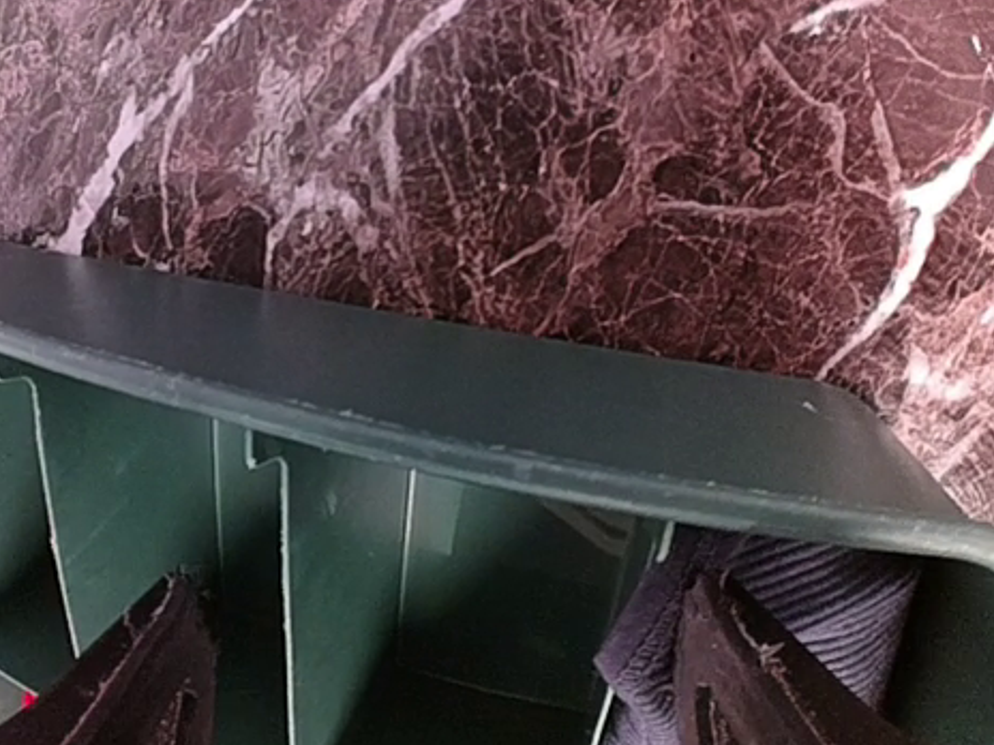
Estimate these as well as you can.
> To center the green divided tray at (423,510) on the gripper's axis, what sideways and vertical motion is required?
5 mm left, 46 mm down
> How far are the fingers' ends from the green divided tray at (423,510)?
89 mm
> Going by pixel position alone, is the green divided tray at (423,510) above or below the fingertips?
above
